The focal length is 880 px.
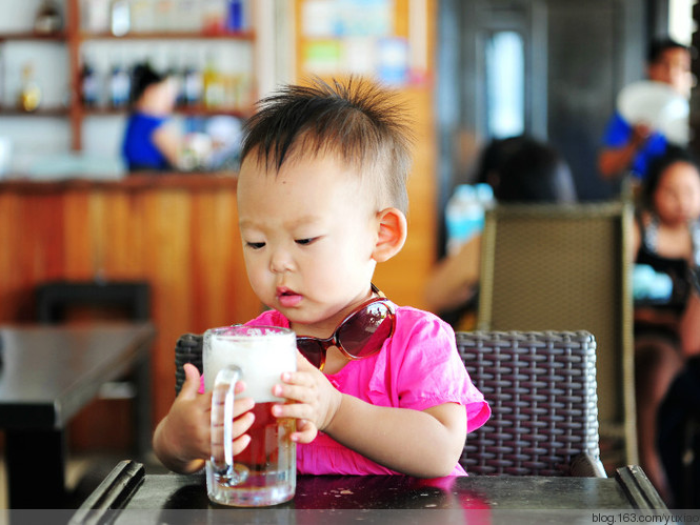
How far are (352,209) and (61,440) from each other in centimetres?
136

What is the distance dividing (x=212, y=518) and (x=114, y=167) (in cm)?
371

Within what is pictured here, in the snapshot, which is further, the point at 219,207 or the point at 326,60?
the point at 326,60

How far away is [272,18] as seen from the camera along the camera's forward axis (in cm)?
588

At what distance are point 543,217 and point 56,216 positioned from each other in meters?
2.47

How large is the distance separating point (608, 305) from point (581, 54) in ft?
13.2

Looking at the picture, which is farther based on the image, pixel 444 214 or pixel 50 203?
pixel 444 214

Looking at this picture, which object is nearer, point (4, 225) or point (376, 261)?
point (376, 261)

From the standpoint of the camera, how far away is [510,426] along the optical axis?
1.11 metres

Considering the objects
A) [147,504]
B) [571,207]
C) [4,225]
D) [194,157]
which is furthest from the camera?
[194,157]

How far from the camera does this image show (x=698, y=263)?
2714mm

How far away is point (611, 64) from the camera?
19.2ft

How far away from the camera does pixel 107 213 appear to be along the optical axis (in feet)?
13.0

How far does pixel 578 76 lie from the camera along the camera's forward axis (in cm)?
586

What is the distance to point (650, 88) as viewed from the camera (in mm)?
4050

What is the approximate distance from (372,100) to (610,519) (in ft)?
1.63

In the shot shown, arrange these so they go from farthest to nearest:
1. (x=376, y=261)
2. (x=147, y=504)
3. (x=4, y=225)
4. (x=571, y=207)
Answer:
(x=4, y=225)
(x=571, y=207)
(x=376, y=261)
(x=147, y=504)

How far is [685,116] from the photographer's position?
13.1 feet

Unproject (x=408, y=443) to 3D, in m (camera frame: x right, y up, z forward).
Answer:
(0.05, -0.17, 0.81)

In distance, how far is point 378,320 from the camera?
0.87 m

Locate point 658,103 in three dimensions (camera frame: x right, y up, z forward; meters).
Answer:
(1.38, 0.71, 3.94)

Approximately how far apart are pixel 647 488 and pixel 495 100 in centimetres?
535

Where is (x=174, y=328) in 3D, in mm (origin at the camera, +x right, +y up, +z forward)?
(-808, -305, 4036)
